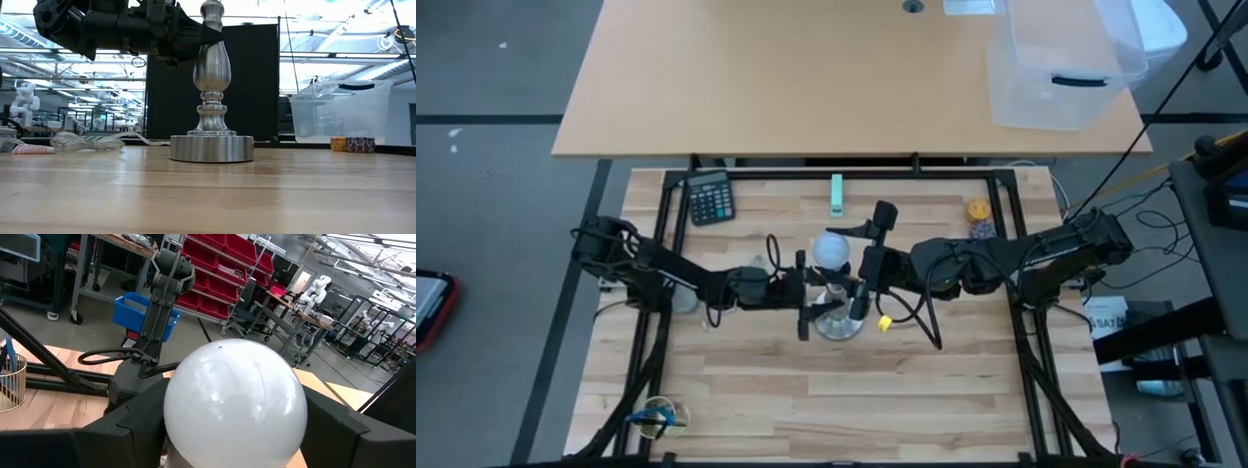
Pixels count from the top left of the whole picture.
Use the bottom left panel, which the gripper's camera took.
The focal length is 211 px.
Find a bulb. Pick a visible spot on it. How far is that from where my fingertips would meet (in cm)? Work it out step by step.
Where the fingertips would meet: at (229, 388), depth ~ 10.9 cm
Bulb: at (233, 428), depth ~ 7.0 cm
Ahead = object depth - fingertip depth = 7.0 - 10.9 = -3.9 cm
Right of the fingertips ~ -0.2 cm
Down from the fingertips ~ 0.7 cm
Total distance = sqrt(ahead**2 + right**2 + down**2) = sqrt((-3.9)**2 + (-0.2)**2 + 0.7**2) = 4.0 cm
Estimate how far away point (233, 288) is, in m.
3.459
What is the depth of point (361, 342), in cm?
549.7
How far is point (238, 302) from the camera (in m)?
3.676
